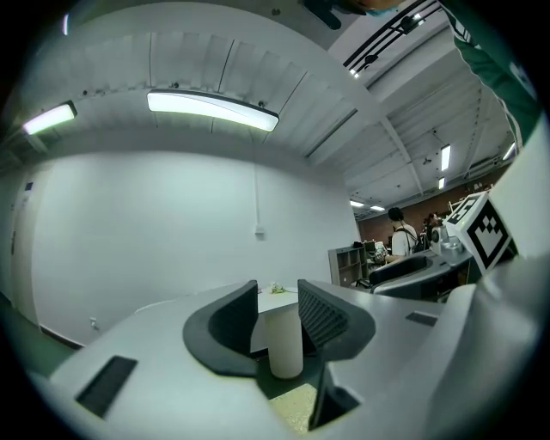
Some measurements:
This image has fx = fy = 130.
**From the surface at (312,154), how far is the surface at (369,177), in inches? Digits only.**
74.2

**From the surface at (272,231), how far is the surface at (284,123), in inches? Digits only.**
53.7

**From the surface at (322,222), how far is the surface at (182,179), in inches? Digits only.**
67.3

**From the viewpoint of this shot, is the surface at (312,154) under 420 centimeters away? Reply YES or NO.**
YES.

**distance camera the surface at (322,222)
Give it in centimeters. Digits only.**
171.5

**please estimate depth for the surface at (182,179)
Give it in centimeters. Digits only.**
103.3

